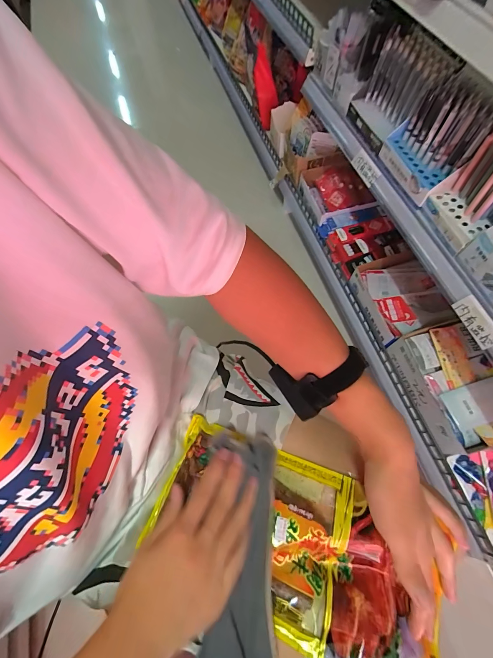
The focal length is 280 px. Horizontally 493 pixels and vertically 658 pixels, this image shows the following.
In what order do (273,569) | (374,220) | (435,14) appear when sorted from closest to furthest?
(273,569) → (435,14) → (374,220)

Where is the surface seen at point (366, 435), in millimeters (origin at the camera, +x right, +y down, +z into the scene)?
(111, 99, 265)

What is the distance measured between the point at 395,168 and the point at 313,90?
1.209ft

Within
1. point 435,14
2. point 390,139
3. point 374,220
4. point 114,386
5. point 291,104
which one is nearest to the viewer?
point 114,386

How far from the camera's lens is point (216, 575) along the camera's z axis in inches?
10.93

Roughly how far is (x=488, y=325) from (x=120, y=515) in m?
0.602

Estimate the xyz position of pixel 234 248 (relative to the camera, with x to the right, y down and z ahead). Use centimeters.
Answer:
(-1.0, -6.6, 23.3)

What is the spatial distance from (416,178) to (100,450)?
0.664m

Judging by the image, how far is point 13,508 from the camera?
215mm

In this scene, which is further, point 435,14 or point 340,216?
point 340,216

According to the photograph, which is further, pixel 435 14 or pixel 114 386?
pixel 435 14

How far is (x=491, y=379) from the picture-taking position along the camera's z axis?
24.71 inches

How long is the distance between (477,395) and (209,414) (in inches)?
23.68

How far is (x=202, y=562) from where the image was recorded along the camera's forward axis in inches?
11.05

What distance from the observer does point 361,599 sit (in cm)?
28.3

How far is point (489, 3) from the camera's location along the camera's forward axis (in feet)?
1.192

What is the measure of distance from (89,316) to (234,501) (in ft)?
0.815

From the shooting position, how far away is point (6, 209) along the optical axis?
0.153m

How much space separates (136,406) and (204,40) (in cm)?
212.6

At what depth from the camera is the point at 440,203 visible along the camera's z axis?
52.7cm

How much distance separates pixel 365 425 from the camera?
0.262m

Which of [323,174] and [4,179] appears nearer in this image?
[4,179]

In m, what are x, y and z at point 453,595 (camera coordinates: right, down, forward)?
(0.207, 0.267, 0.286)
